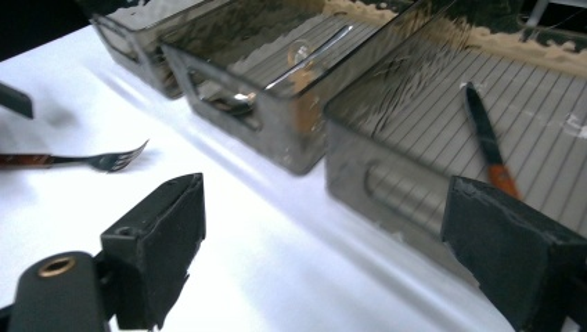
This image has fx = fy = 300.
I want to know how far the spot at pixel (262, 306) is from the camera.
~177 millimetres
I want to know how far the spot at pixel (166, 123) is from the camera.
~297 millimetres
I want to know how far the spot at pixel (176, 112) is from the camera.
~306 millimetres
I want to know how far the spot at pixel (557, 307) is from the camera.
~62 millimetres
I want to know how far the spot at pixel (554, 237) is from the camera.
~60 millimetres
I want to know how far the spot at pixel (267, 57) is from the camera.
~353 millimetres
